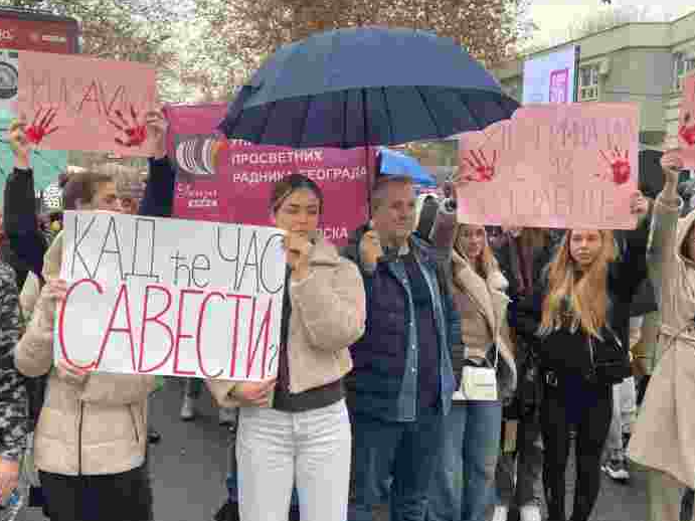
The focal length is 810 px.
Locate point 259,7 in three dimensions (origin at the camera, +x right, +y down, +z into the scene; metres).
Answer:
(-2.15, -6.21, 19.90)

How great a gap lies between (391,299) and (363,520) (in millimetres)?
956

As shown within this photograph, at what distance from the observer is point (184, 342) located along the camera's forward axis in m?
2.91

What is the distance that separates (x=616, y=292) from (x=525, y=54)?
27.0m

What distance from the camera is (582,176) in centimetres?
390

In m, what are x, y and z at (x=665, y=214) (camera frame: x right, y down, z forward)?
(1.51, -0.22, 3.91)

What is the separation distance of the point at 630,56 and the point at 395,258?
1490 inches

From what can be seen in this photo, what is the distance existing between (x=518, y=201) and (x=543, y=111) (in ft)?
1.49

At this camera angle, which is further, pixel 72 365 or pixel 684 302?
pixel 684 302

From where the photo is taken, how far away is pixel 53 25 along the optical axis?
7.16 meters

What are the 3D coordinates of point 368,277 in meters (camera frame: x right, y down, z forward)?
(0.09, 0.07, 3.44)

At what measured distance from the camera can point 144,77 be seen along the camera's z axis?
3.27 meters

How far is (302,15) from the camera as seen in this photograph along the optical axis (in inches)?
696

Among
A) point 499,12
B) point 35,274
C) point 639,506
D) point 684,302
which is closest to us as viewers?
point 35,274

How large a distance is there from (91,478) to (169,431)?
136 inches

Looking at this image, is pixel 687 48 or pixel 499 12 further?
pixel 687 48

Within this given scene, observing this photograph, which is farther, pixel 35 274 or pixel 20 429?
pixel 35 274

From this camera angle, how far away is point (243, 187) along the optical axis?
5.51 m

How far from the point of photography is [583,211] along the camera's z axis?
3.87m

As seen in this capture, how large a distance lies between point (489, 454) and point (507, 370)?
1.46 ft

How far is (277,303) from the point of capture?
296cm

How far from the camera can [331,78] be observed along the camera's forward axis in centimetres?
290

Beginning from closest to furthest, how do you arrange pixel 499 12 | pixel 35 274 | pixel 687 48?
pixel 35 274 → pixel 499 12 → pixel 687 48
